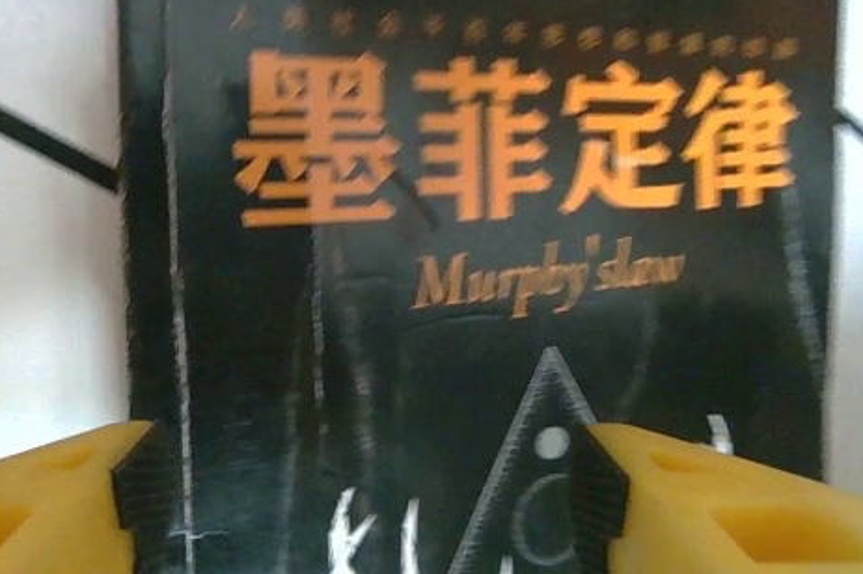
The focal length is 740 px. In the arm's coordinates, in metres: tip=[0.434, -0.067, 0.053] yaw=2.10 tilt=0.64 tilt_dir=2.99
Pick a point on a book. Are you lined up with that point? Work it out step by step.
Book: pixel (481, 157)
Where the gripper would land if lowered straight down: (305, 413)
Error right in the picture: about 0.032 m
Error up in the picture: about 0.040 m
Picture right, in the arm's axes = (cos(yaw), sin(yaw)) = (cos(2.10), sin(2.10)) = (-0.505, 0.863)
Picture up, in the arm's axes = (-sin(yaw), cos(yaw)) = (-0.863, -0.505)
Move = error right * picture right + error up * picture up = 0.032 * (-0.505, 0.863) + 0.040 * (-0.863, -0.505) = (-0.051, 0.007) m
New position = tip + move = (0.434, -0.067) + (-0.051, 0.007) = (0.383, -0.060) m
Length of the move = sqrt((-0.051)^2 + 0.007^2) = 0.051 m
Lined up (within 0.02 m)? 0.051 >= 0.02, so no
